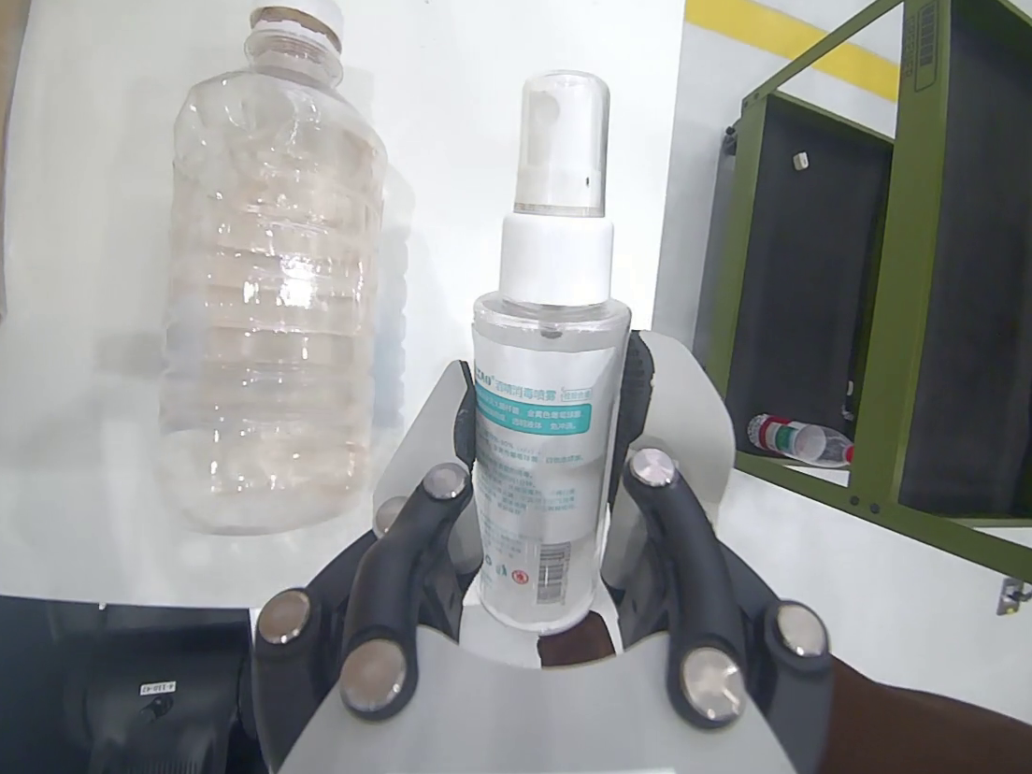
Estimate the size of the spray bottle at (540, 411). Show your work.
True span ~ 13.7 cm
Opposite edges: (514, 625), (582, 73)
Span in pixels = sqrt((582 - 514)**2 + (625 - 73)**2) = 556 px
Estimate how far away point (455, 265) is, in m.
0.202
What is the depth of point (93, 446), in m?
0.172
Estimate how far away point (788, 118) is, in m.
0.785
